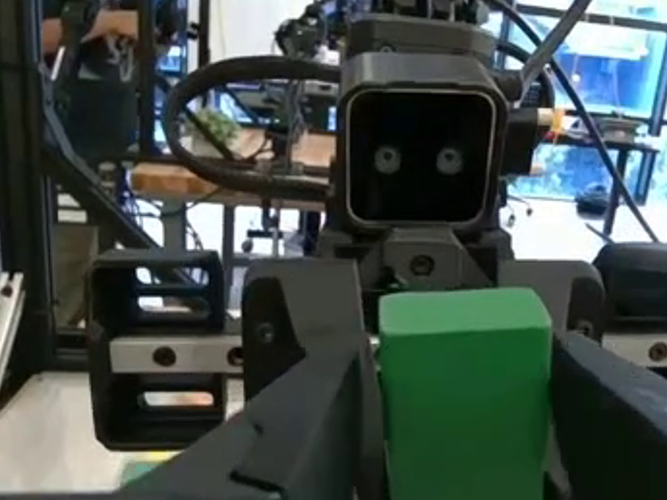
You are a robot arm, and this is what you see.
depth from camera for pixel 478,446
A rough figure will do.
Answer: 4in
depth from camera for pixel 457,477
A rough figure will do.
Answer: 4in
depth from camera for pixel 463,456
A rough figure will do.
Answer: 4in
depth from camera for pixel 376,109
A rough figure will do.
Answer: 7in
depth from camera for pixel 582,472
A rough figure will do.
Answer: 3in
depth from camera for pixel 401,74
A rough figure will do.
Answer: 7in
